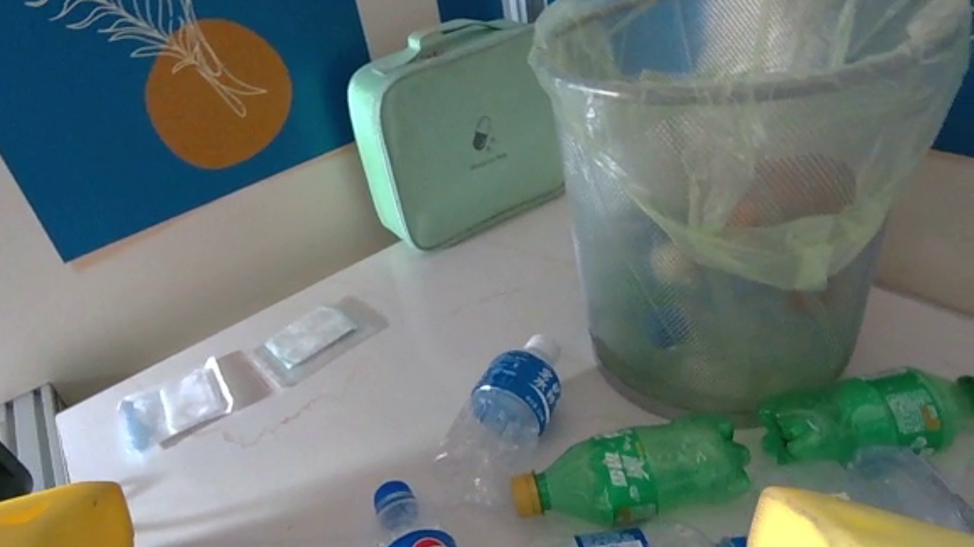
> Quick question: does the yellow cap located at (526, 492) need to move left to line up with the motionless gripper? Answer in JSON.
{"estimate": true}
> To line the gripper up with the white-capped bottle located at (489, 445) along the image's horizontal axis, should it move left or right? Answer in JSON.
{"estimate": "right"}
